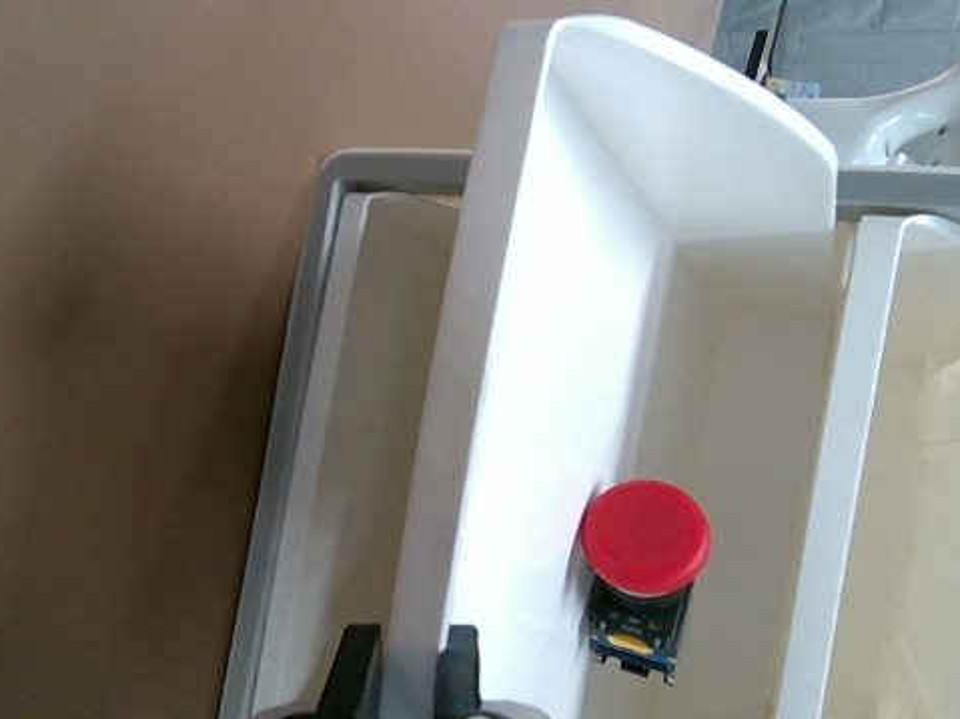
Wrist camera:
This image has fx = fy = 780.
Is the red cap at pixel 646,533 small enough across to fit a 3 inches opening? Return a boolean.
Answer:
True
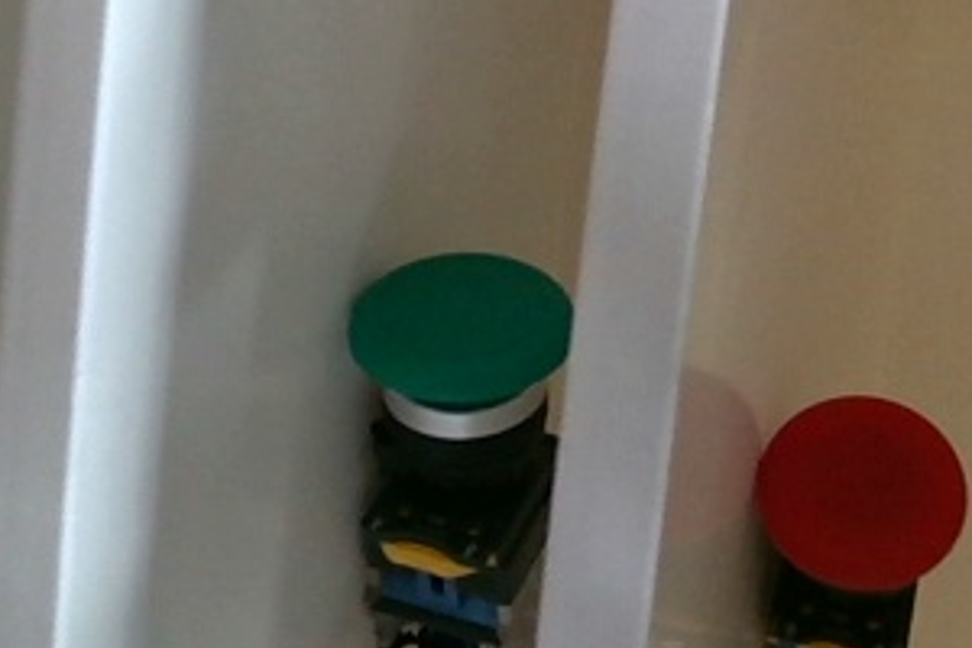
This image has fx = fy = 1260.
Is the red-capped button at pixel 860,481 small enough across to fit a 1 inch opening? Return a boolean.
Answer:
False
